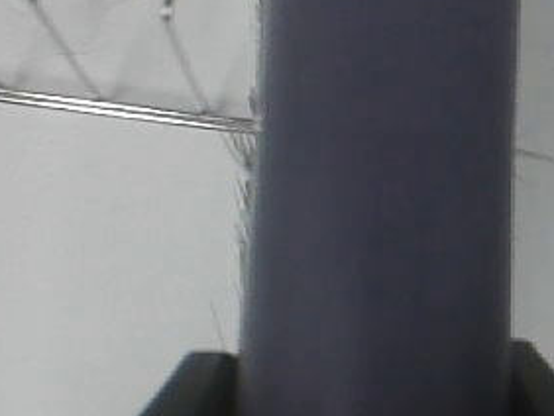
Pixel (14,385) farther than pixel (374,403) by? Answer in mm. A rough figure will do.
252 millimeters
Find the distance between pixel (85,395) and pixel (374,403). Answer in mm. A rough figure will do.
265 millimeters
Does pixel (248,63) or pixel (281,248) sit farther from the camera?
Pixel (248,63)
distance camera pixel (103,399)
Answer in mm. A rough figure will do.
352 millimeters
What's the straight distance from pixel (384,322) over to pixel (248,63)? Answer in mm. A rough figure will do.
269 millimeters
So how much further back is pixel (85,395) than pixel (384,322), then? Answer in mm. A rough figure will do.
249 millimeters
